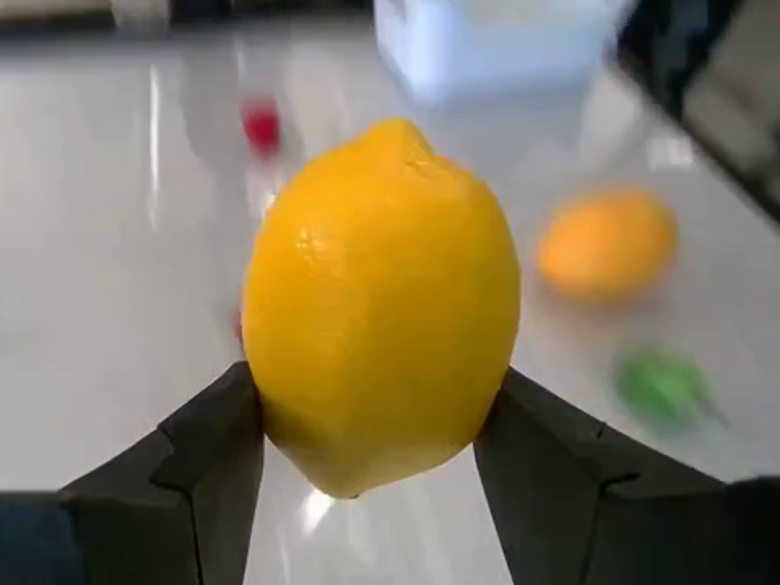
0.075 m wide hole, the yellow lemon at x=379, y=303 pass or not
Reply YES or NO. YES
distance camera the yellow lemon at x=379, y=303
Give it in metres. 0.078
